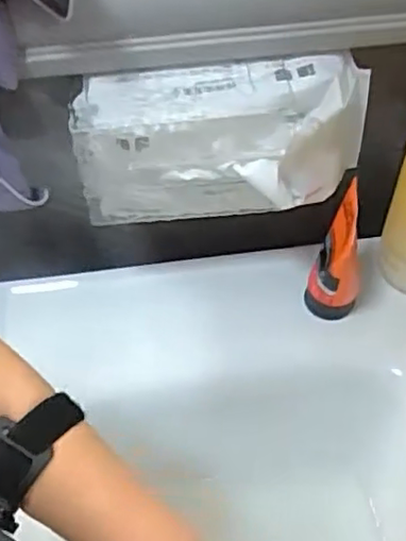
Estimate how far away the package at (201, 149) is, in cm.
54.1
